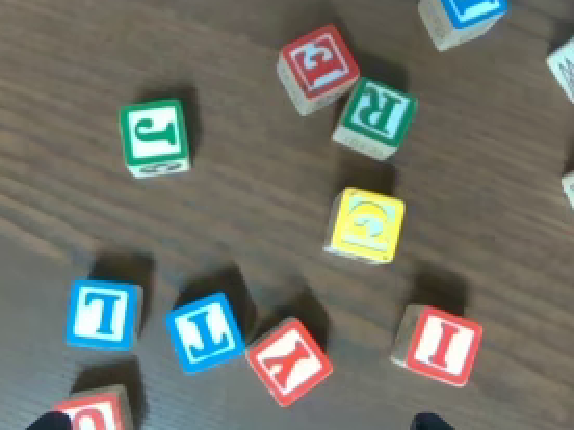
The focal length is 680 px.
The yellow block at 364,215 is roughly 1.3 inches across.
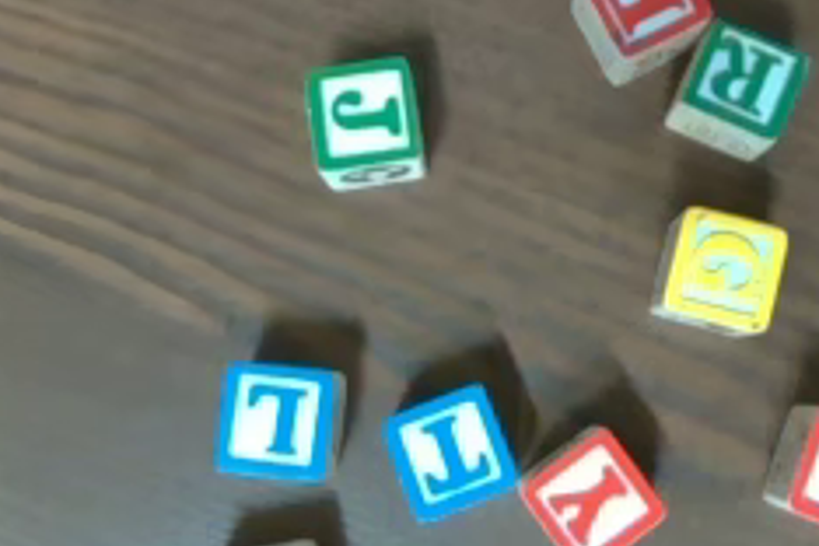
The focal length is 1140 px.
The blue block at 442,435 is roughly 1.2 inches across.
